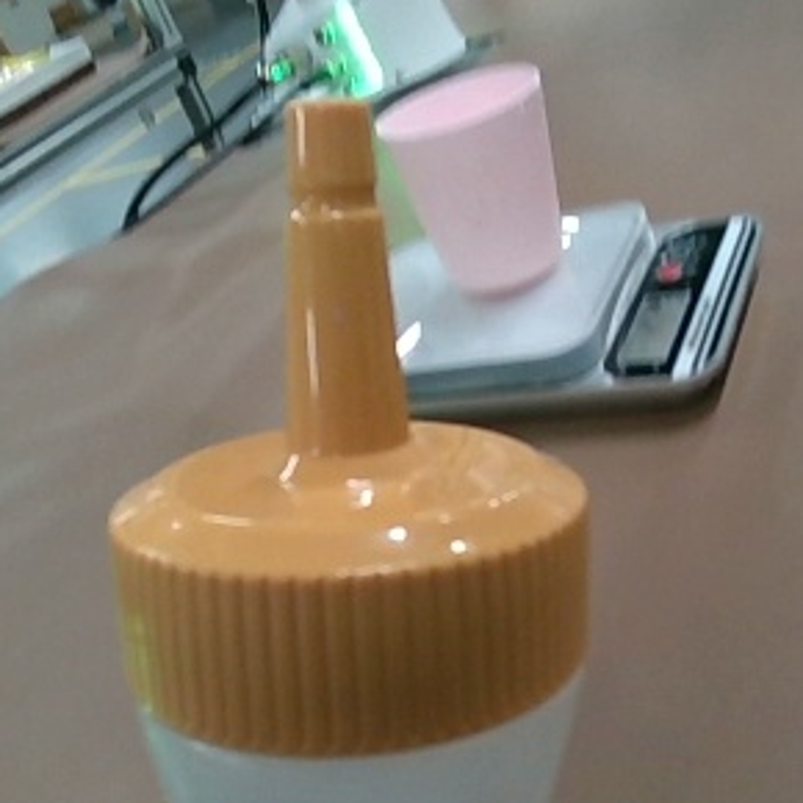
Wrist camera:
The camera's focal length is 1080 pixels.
For grasp planning: is the width of the pink cup more than 0.026 metres?
A. No
B. Yes
B.

The pink cup is the target. Does the orange cap at (358,580) need to go farther from the camera or closer to it to reach it? Select one.
A. closer
B. farther
B.

Hey, the place where the pink cup at (469,142) is: how would the small kitchen scale at (635,322) have to move to get there, in the camera's left/right, up/down and forward/back?
A. left by 0.073 metres / up by 0.071 metres / back by 0.027 metres
B. left by 0.073 metres / down by 0.071 metres / back by 0.027 metres
C. right by 0.073 metres / up by 0.071 metres / back by 0.027 metres
D. right by 0.073 metres / down by 0.071 metres / back by 0.027 metres
A.

Which direction in the image, down or up, should the orange cap at (358,580) be moved toward the small kitchen scale at (635,322)?
A. up
B. down
A.

For a robot that picked up the orange cap at (358,580), which way would it carry it to reach the small kitchen scale at (635,322), left or right in the frame?
A. right
B. left
A.

